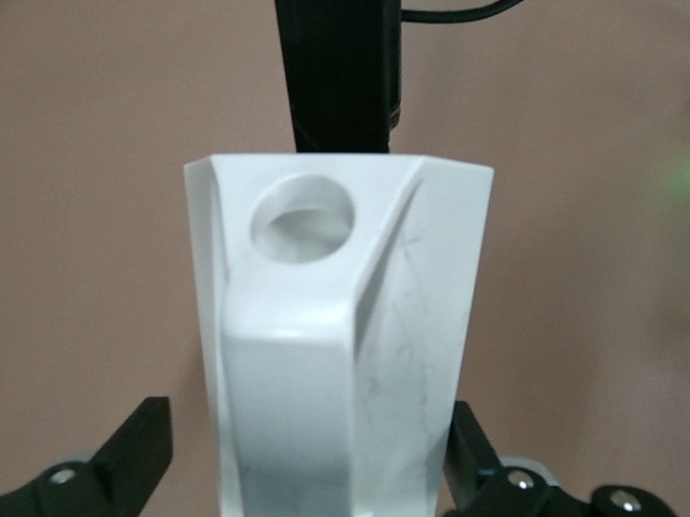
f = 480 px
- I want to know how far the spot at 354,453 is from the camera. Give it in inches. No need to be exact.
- ~4in
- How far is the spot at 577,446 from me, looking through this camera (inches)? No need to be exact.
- ~21in
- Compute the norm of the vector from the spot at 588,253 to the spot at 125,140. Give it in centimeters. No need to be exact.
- ~58cm
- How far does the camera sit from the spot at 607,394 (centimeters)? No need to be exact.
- ~56cm
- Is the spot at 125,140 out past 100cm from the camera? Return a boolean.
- false
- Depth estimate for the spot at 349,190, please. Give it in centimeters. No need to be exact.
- ~11cm
